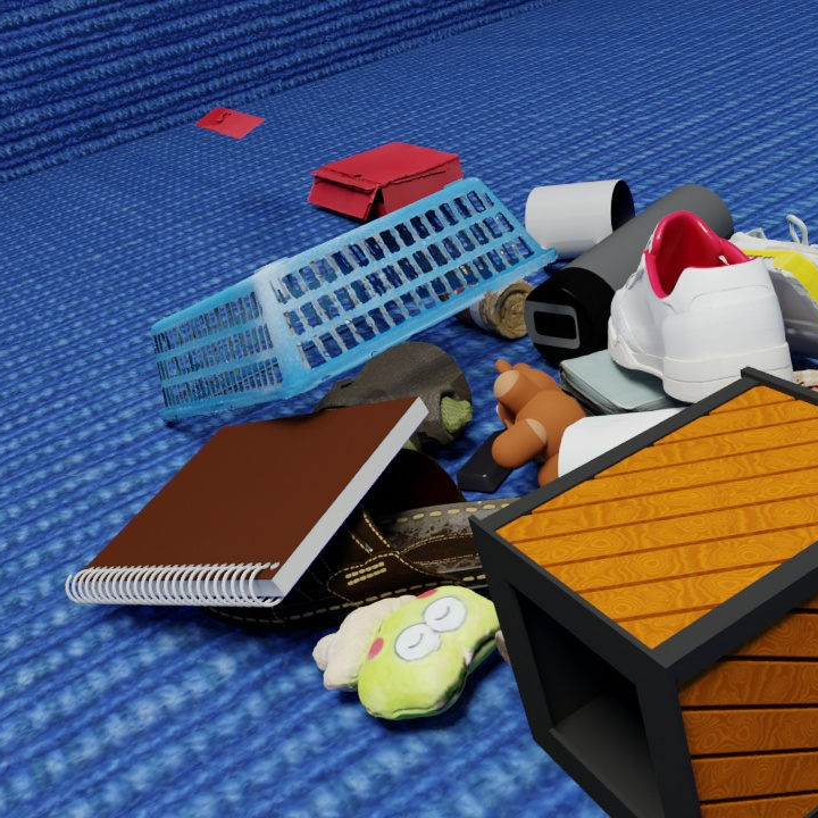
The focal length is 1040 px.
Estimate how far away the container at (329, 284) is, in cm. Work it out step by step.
Edges: (160, 415), (524, 225)
True size across the line of sight ≈ 35.0 cm
Size in the image = √((524 − 160)² + (415 − 225)²) = 411 px
Depth = focal length × true size / size in the image = 1040 × 35.0 / 411 = 88.6 cm
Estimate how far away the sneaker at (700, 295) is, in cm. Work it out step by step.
Edges: (687, 211), (687, 403)
True size across the line of sight ≈ 12.9 cm
Size in the image = 403 − 211 = 192 px
Depth = focal length × true size / size in the image = 1040 × 12.9 / 192 = 69.9 cm
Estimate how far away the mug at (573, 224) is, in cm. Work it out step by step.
Edges: (524, 215), (634, 215)
True size across the line of sight ≈ 11.7 cm
Size in the image = 634 − 524 = 110 px
Depth = focal length × true size / size in the image = 1040 × 11.7 / 110 = 110.6 cm
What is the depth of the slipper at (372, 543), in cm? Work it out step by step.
Edges: (201, 608), (511, 500)
True size across the line of sight ≈ 21.1 cm
Size in the image = √((511 − 201)² + (608 − 500)²) = 328 px
Depth = focal length × true size / size in the image = 1040 × 21.1 / 328 = 66.9 cm
